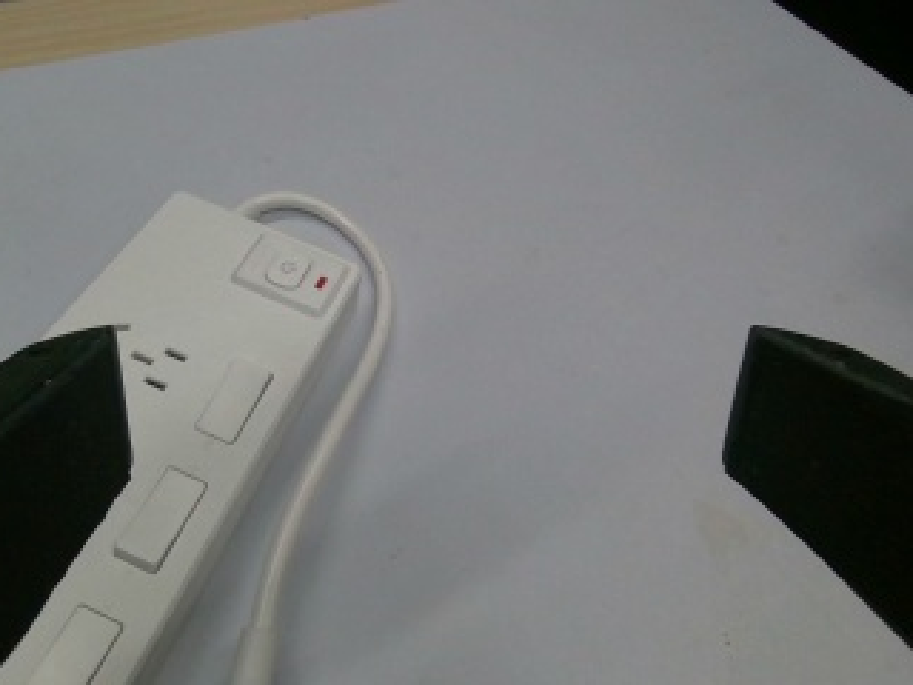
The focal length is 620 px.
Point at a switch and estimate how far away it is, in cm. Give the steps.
Position in the image: (146, 538)
Endpoints: (132, 564), (186, 474)
Apparent span = sqrt((186 - 132)**2 + (564 - 474)**2) = 105 px
Actual span ~ 2.9 cm
Depth = focal length * actual span / apparent span = 620 * 2.9 / 105 = 17.1 cm
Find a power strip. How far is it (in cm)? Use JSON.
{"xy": [223, 298], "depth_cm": 23.0}
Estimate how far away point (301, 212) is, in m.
0.292
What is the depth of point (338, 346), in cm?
25.4
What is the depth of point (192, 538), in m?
0.181
